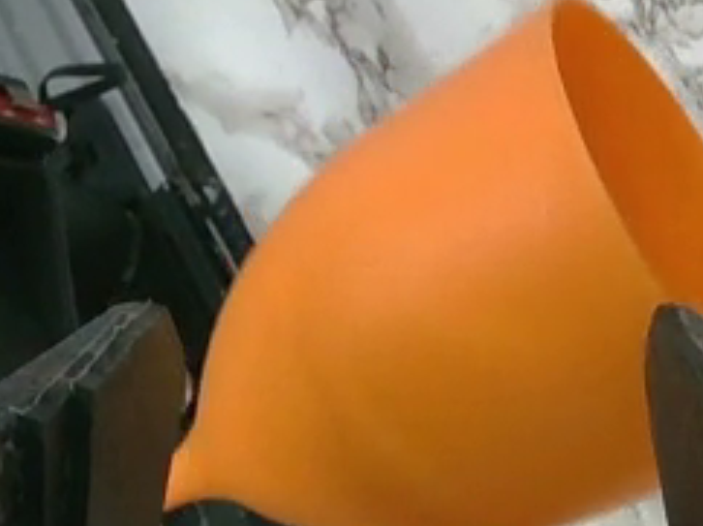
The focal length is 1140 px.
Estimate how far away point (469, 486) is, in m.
0.172
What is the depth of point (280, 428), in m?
0.188
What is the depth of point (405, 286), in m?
0.168
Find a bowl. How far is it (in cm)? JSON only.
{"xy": [472, 306], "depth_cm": 16.3}
